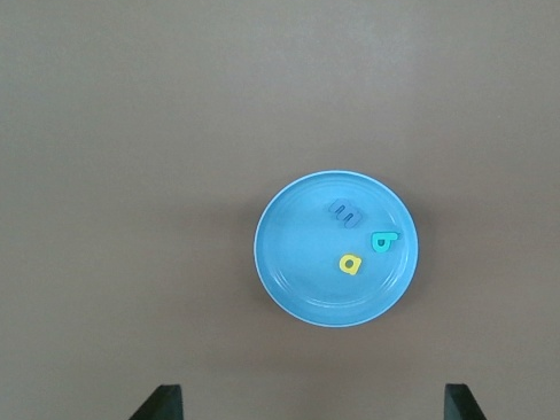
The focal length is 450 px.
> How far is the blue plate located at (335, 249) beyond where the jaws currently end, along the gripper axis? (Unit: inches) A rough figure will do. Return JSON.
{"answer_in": 15}
